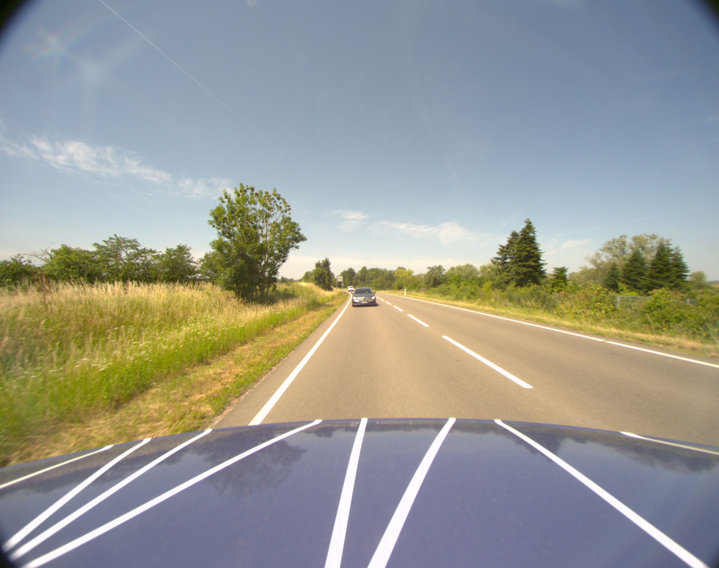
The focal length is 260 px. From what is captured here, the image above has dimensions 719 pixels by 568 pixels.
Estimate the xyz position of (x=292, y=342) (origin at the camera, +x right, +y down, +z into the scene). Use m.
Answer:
(-2.04, 1.79, 7.96)

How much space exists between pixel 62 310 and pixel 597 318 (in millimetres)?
18109

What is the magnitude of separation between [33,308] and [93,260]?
3147 cm

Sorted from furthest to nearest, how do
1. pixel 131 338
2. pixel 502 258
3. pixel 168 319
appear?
1. pixel 502 258
2. pixel 168 319
3. pixel 131 338

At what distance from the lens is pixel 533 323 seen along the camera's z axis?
10.2 m

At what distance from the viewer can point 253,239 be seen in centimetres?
1701

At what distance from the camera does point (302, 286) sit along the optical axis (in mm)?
30838

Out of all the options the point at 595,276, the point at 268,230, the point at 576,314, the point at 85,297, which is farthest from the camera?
the point at 595,276

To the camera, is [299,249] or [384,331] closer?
[384,331]

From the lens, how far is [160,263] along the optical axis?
3123 centimetres

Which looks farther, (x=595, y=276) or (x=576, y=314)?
(x=595, y=276)

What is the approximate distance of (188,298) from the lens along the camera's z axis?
11151mm

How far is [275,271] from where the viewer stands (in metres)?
19.7

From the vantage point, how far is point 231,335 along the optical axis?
804 centimetres

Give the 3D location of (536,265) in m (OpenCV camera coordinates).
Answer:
(26.49, -2.67, 38.39)

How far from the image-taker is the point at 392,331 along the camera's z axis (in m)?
9.27

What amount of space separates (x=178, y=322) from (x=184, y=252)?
2925cm

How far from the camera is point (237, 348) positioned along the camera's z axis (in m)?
7.74

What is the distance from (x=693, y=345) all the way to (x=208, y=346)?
1224cm

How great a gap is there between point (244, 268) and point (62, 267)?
87.7 ft

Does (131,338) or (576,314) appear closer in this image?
(131,338)

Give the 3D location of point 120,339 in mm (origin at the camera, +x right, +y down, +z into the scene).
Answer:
(-5776, 1336, 6362)

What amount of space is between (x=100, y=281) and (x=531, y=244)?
55114 millimetres
